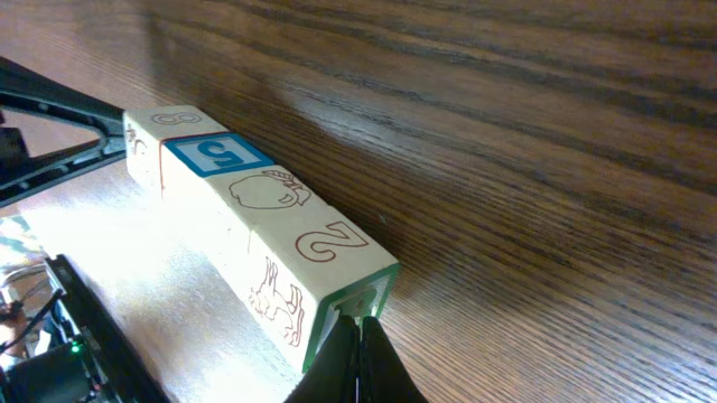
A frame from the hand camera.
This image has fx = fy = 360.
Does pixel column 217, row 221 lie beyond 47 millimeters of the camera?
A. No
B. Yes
B
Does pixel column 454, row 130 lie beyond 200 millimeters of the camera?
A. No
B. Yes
A
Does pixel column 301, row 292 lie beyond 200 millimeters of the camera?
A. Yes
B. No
B
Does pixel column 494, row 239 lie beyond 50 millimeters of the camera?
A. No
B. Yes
B
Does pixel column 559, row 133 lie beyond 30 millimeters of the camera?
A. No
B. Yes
B
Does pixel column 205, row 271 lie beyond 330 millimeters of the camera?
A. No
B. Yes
A
